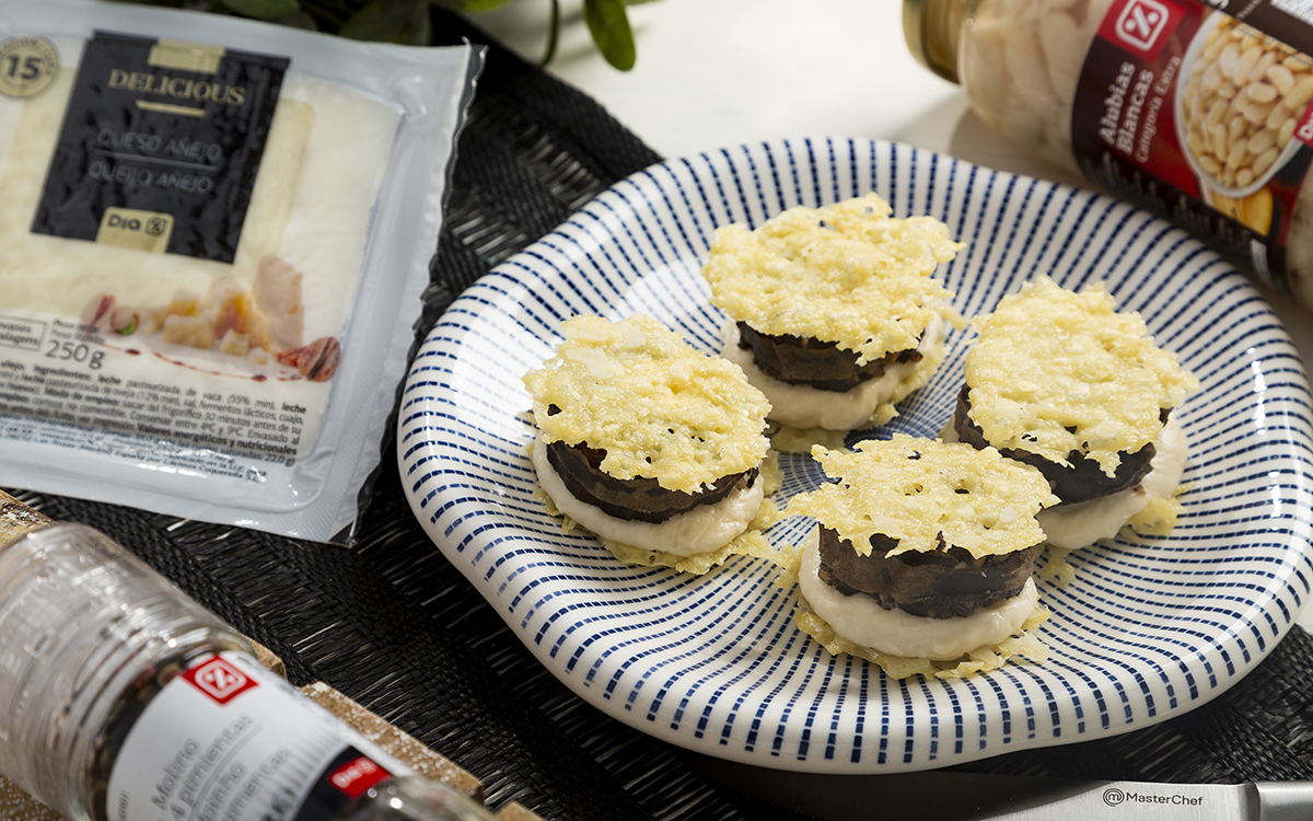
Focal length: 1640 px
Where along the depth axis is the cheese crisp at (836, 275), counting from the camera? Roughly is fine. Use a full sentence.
From where the picture was taken, the cheese crisp at (836, 275) is about 40 centimetres away.

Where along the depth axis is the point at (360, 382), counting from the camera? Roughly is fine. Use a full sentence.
From where the picture was taken, the point at (360, 382) is about 41 centimetres away.

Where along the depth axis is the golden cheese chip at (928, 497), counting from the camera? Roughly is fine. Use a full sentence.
From where the picture was taken, the golden cheese chip at (928, 497) is about 35 centimetres away.

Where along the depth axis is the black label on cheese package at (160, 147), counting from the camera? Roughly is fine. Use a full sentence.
From where the picture was taken, the black label on cheese package at (160, 147) is about 43 centimetres away.

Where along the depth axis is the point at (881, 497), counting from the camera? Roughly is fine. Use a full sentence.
From where the picture was taken, the point at (881, 497) is about 35 centimetres away.

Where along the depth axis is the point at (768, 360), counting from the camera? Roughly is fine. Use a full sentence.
From where the picture was taken, the point at (768, 360) is about 40 centimetres away.

